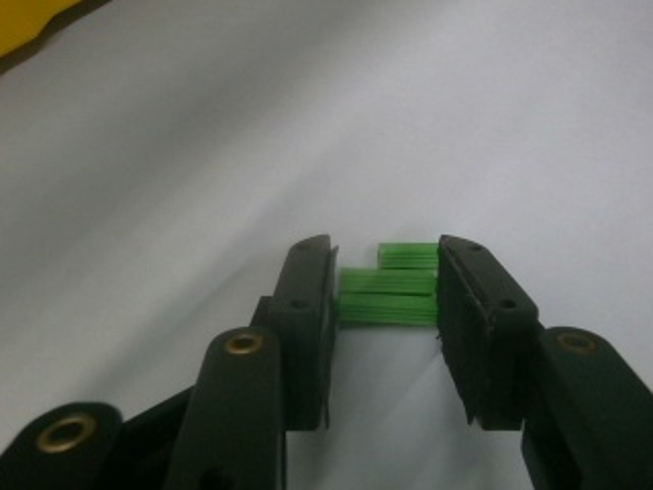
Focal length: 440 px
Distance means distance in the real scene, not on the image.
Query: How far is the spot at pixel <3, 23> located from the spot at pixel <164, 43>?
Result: It comes to 4.3 centimeters.
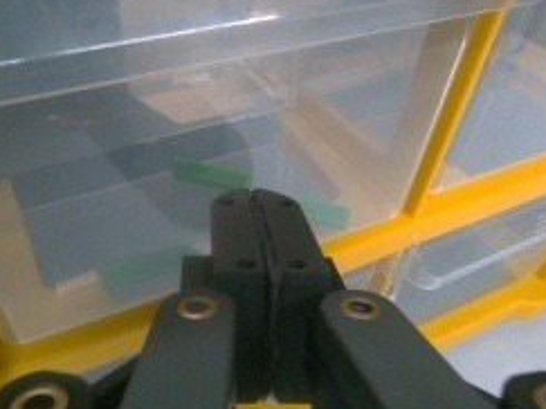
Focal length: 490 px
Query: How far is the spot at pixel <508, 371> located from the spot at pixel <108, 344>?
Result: It comes to 22.2 centimeters.
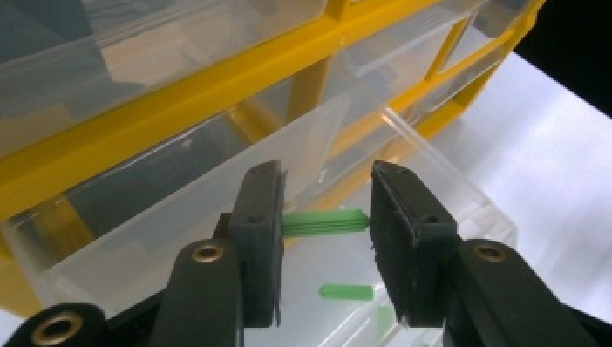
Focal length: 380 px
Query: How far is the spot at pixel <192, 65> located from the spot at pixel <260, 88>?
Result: It comes to 2.4 centimeters.
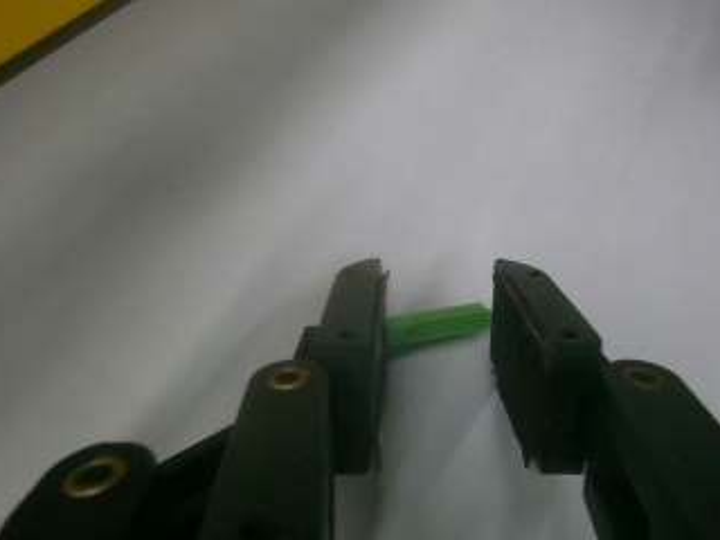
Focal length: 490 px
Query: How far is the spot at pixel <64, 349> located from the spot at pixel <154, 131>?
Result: It comes to 6.4 centimeters.
